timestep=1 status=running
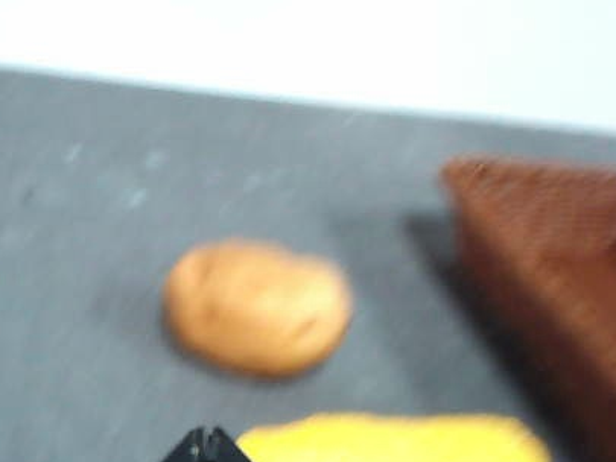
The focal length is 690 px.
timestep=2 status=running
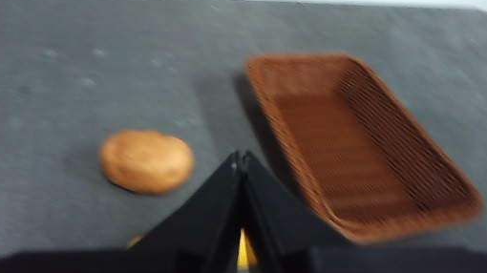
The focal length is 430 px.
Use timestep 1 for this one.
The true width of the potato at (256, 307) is 9.2 cm.
